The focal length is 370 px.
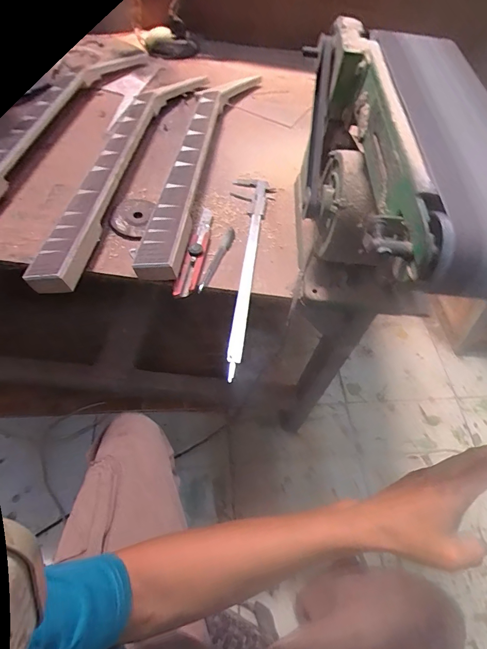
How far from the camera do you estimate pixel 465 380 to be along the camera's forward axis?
53.13 inches

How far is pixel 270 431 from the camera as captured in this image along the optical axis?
116.2cm

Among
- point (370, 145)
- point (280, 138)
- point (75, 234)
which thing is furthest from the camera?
point (280, 138)

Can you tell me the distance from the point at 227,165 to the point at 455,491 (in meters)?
0.666

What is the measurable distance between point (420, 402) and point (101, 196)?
1.175m

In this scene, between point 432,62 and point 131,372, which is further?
point 131,372

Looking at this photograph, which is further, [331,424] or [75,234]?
[331,424]

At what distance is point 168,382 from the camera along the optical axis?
3.383 ft

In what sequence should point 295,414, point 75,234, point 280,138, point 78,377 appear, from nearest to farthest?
point 75,234 < point 280,138 < point 78,377 < point 295,414

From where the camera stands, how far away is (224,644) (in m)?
0.533

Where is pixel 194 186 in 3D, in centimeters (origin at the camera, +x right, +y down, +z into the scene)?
(-8.2, -23.2, 63.0)

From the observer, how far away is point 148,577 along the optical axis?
34.6 cm

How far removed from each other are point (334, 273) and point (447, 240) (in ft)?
0.877

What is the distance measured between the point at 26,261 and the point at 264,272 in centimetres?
35.5

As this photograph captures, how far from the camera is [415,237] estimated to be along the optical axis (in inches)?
11.42

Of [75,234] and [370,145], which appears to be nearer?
[370,145]

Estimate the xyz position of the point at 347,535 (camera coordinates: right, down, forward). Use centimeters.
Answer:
(9.9, 20.2, 35.8)

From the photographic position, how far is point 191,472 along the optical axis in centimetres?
110.9

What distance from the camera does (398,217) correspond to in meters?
0.309

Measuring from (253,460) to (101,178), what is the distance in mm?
874

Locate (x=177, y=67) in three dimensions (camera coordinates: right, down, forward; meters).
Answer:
(-0.175, -0.680, 0.990)

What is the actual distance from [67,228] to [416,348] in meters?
1.281

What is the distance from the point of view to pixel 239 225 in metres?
0.646
